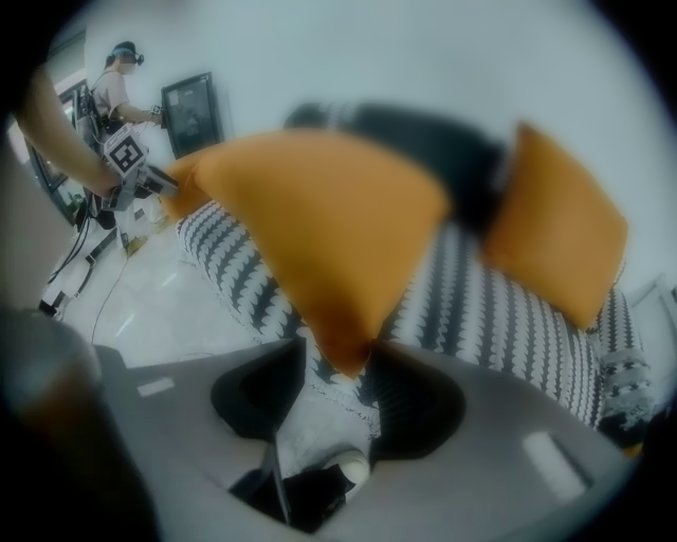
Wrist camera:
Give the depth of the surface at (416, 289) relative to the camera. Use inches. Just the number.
12.4
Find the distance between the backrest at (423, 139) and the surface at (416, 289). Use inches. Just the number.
15.8
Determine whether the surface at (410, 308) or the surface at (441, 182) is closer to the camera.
surface at (410, 308)
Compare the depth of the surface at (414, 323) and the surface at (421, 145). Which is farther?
surface at (421, 145)
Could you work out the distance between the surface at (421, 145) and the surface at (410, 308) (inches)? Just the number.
16.8
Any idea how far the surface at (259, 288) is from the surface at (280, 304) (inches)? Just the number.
2.3
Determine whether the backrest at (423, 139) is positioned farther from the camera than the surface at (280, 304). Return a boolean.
True
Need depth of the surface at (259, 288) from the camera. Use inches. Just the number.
11.6
